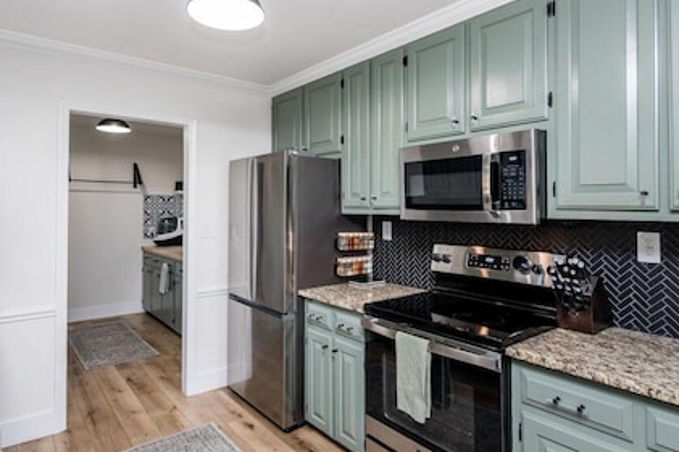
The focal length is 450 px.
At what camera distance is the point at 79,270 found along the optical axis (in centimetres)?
546

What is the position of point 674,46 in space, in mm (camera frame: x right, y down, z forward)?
(1171, -630, 1583)

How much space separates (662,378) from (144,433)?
2742 millimetres

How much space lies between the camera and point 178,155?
20.2 feet

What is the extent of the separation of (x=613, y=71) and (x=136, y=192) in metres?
5.58

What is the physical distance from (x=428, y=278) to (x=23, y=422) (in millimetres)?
2594

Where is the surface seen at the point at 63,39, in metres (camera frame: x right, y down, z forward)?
(-1.68, -1.14, 2.68)

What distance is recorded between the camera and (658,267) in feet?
6.12

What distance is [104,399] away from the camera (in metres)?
3.27

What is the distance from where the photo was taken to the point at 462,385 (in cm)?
184

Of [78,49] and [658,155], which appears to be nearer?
[658,155]

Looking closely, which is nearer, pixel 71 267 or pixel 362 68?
pixel 362 68

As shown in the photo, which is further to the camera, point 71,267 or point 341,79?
point 71,267

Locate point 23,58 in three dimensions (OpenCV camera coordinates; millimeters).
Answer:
(-1908, -1008, 2650)

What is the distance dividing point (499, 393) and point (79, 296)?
534 cm

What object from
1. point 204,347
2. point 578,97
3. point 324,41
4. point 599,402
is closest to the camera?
point 599,402

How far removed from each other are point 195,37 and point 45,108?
1036 millimetres

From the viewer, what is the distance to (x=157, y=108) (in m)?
3.14

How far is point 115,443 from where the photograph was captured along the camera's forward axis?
8.81 feet

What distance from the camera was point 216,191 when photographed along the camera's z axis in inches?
136

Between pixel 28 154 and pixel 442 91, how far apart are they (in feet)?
8.06

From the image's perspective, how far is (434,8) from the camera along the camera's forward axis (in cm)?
231

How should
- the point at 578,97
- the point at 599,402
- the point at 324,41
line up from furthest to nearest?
the point at 324,41 > the point at 578,97 > the point at 599,402
